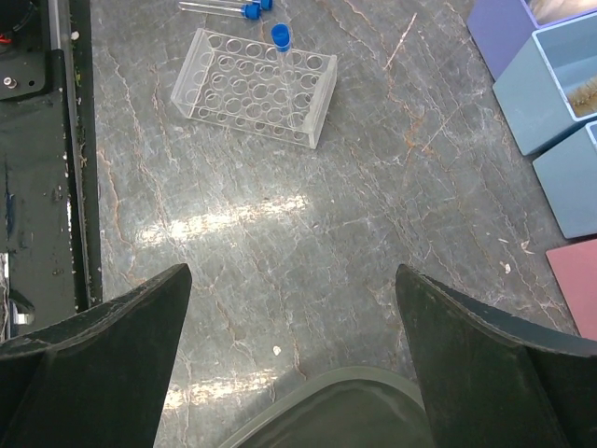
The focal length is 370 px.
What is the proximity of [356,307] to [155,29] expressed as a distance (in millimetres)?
346

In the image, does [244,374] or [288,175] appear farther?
[288,175]

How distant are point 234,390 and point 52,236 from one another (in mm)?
222

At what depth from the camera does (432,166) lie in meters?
0.323

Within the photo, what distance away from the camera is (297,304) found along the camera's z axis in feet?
1.016

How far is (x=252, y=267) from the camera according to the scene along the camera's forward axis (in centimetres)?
31.9

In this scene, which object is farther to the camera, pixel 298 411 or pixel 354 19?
pixel 354 19

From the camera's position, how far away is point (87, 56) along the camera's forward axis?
1.254ft

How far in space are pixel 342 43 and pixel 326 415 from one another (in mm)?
336

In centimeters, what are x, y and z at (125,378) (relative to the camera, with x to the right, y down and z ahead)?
(-4.4, 4.0, 9.4)

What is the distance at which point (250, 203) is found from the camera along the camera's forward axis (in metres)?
0.331

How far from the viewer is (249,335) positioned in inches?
12.12

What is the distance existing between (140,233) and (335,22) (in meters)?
0.279

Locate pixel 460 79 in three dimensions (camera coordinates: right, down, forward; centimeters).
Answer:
(15.2, -13.5, 33.7)

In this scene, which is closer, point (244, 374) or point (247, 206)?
point (244, 374)

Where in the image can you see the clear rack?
(254, 89)

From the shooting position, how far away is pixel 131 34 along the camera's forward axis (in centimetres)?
37.9

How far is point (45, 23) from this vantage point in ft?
1.264
